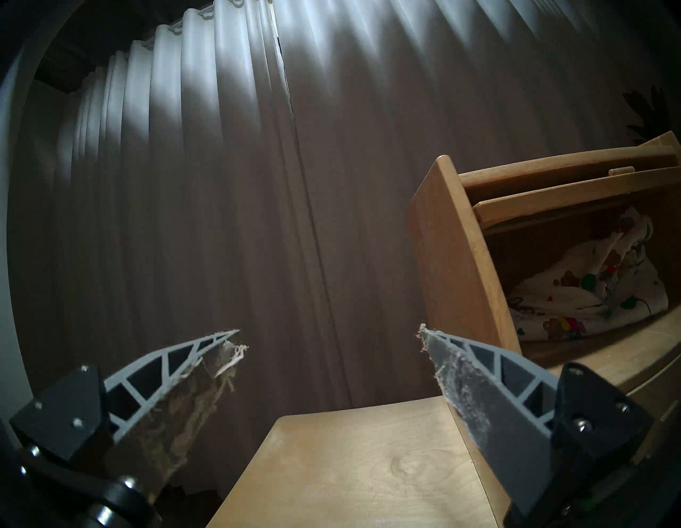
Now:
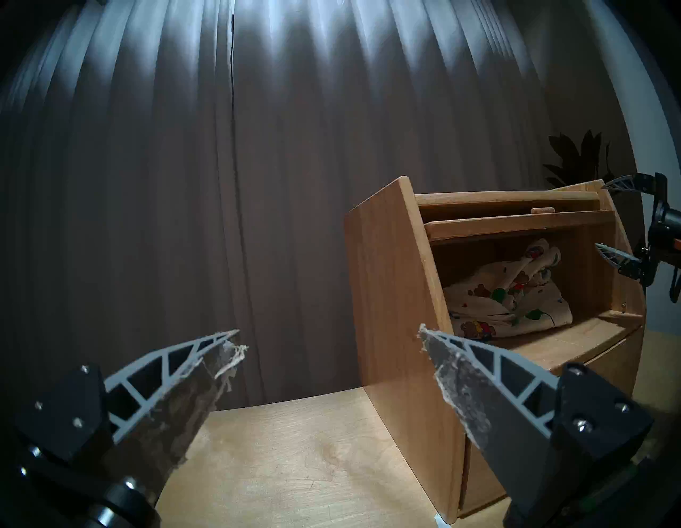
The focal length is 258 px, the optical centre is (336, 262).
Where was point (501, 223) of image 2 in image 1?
[572, 191]
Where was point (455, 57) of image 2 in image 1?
[508, 25]
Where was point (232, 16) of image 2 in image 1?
[277, 39]
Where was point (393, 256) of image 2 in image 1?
[446, 248]
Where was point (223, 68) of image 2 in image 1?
[279, 88]
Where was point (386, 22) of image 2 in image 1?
[427, 4]
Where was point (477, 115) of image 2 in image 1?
[547, 80]
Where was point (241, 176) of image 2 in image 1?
[310, 188]
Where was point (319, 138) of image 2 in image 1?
[380, 137]
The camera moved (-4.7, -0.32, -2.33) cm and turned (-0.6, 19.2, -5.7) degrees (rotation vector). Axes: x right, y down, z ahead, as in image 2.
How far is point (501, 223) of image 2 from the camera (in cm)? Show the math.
Match in image 1: (572, 191)
Lens distortion: too large to triangulate
Depth ≈ 27.6 cm
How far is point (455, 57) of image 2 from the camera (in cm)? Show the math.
Match in image 1: (508, 25)
Lens distortion: too large to triangulate
Depth ≈ 125.9 cm
